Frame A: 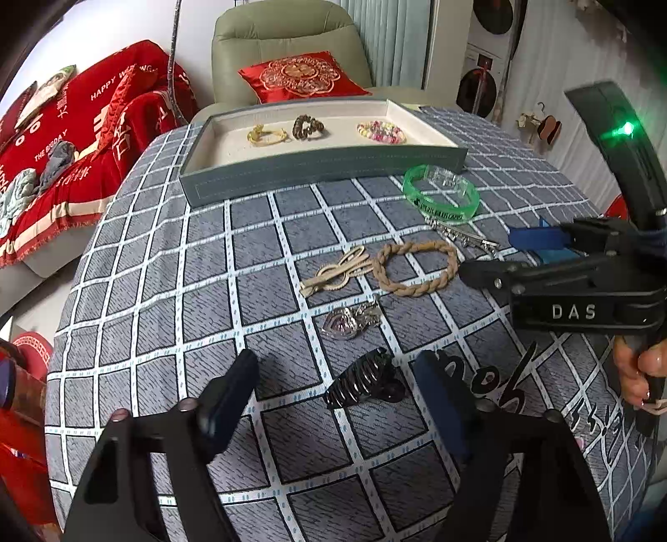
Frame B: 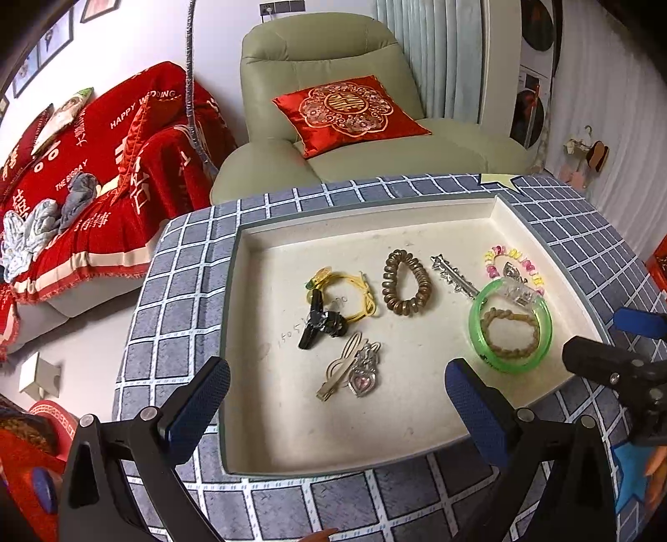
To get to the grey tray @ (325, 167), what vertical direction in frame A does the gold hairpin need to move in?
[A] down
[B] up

[B]

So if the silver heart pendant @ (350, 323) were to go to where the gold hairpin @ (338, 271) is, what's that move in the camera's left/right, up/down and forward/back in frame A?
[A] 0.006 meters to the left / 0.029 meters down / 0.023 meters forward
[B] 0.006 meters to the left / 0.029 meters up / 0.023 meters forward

[B]

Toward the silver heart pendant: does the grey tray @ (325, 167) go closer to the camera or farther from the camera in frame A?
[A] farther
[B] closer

[B]

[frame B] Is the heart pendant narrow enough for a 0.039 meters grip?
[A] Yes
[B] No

[A]

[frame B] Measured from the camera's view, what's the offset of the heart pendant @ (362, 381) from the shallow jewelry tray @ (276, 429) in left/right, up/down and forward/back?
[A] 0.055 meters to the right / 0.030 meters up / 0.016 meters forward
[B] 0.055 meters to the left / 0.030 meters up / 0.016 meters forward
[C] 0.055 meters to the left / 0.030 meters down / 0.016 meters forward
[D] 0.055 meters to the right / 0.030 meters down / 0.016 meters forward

[A]

